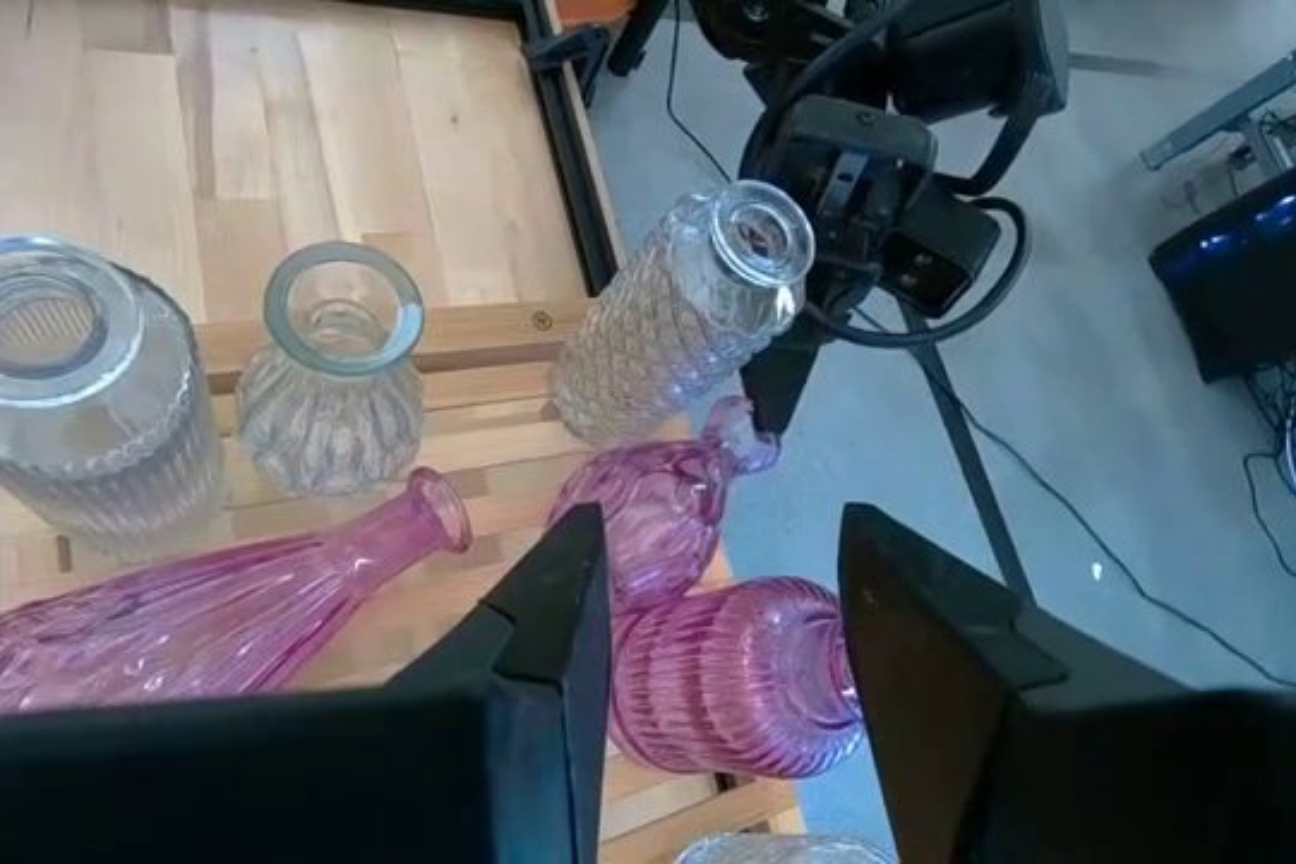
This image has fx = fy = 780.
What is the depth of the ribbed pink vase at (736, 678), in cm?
22.8
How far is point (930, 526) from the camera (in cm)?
172.8
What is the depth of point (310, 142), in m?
0.511
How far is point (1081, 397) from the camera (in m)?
2.088
